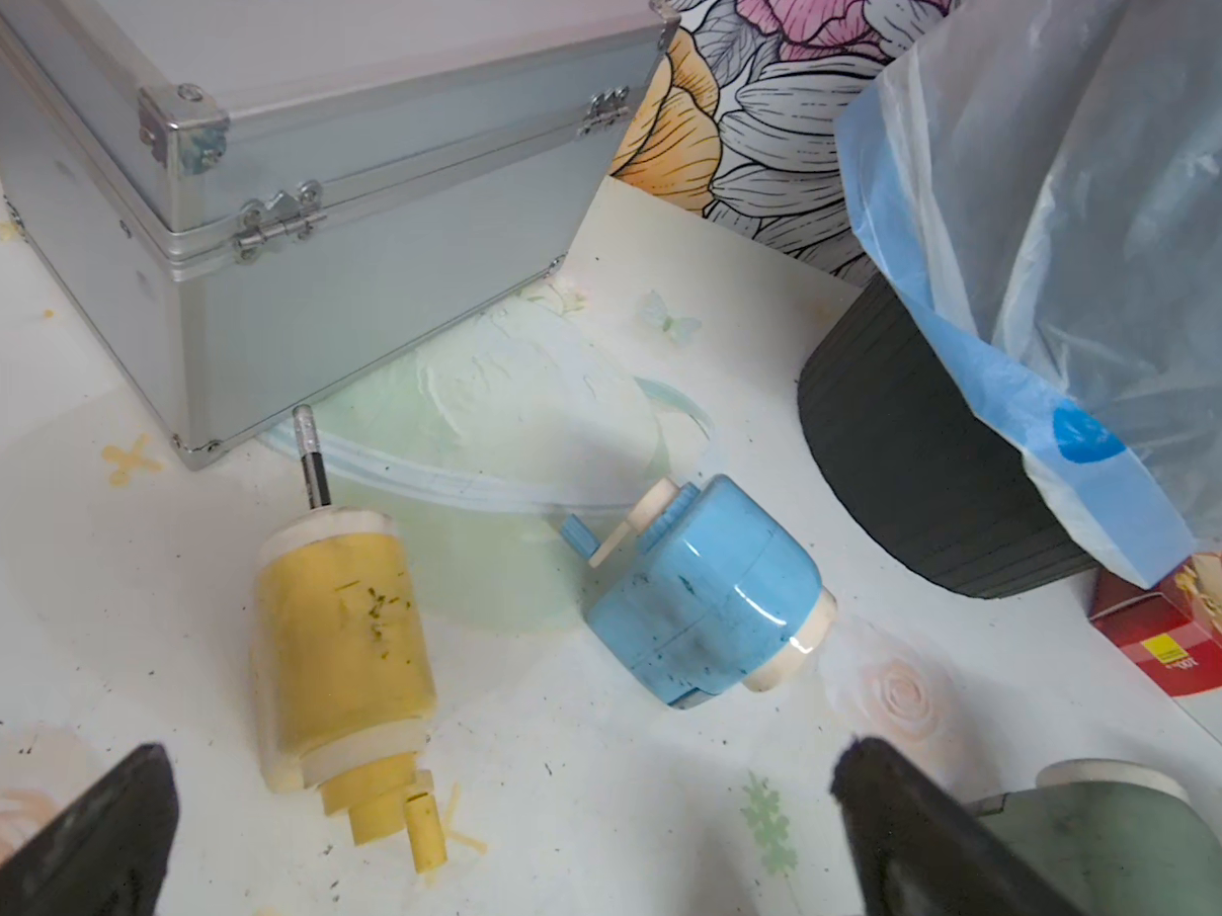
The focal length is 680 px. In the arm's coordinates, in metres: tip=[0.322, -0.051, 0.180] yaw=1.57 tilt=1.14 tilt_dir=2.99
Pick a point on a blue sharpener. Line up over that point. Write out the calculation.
Blue sharpener: pixel (699, 595)
Going straight down, the gripper lands at: (354, 884)
Error right in the image: about 0.108 m
Error up in the image: about 0.081 m
Image right, in the arm's axes = (cos(yaw), sin(yaw)) = (cos(1.57), sin(1.57)) = (0.001, 1.000)
Image up, in the arm's axes = (-sin(yaw), cos(yaw)) = (-1.000, 0.001)
Move = error right * image right + error up * image up = 0.108 * (0.001, 1.000) + 0.081 * (-1.000, 0.001) = (-0.081, 0.108) m
Goal = tip + move = (0.322, -0.051) + (-0.081, 0.108) = (0.241, 0.057) m
Length of the move = sqrt((-0.081)^2 + 0.108^2) = 0.135 m
Already lined up (within 0.02 m)? 0.135 >= 0.02, so no
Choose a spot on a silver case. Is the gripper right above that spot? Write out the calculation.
Silver case: pixel (282, 128)
Going straight down, the gripper lands at: (354, 884)
Error right in the image: about -0.061 m
Error up in the image: about 0.159 m
Image right, in the arm's axes = (cos(yaw), sin(yaw)) = (cos(1.57), sin(1.57)) = (0.001, 1.000)
Image up, in the arm's axes = (-sin(yaw), cos(yaw)) = (-1.000, 0.001)
Move = error right * image right + error up * image up = -0.061 * (0.001, 1.000) + 0.159 * (-1.000, 0.001) = (-0.159, -0.061) m
Goal = tip + move = (0.322, -0.051) + (-0.159, -0.061) = (0.163, -0.112) m
Length of the move = sqrt((-0.159)^2 + (-0.061)^2) = 0.170 m
Lined up (within 0.02 m)? 0.170 >= 0.02, so no
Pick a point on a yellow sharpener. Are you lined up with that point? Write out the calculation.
Yellow sharpener: pixel (340, 642)
Going straight down, the gripper lands at: (354, 884)
Error right in the image: about -0.021 m
Error up in the image: about 0.047 m
Image right, in the arm's axes = (cos(yaw), sin(yaw)) = (cos(1.57), sin(1.57)) = (0.001, 1.000)
Image up, in the arm's axes = (-sin(yaw), cos(yaw)) = (-1.000, 0.001)
Move = error right * image right + error up * image up = -0.021 * (0.001, 1.000) + 0.047 * (-1.000, 0.001) = (-0.047, -0.021) m
Goal = tip + move = (0.322, -0.051) + (-0.047, -0.021) = (0.275, -0.072) m
Length of the move = sqrt((-0.047)^2 + (-0.021)^2) = 0.051 m
Lined up (within 0.02 m)? 0.051 >= 0.02, so no
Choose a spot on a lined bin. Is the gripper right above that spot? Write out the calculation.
Lined bin: pixel (1198, 179)
Going straight down, the gripper lands at: (354, 884)
Error right in the image: about 0.235 m
Error up in the image: about 0.178 m
Image right, in the arm's axes = (cos(yaw), sin(yaw)) = (cos(1.57), sin(1.57)) = (0.001, 1.000)
Image up, in the arm's axes = (-sin(yaw), cos(yaw)) = (-1.000, 0.001)
Move = error right * image right + error up * image up = 0.235 * (0.001, 1.000) + 0.178 * (-1.000, 0.001) = (-0.178, 0.235) m
Goal = tip + move = (0.322, -0.051) + (-0.178, 0.235) = (0.144, 0.184) m
Length of the move = sqrt((-0.178)^2 + 0.235^2) = 0.295 m
Lined up (within 0.02 m)? 0.295 >= 0.02, so no
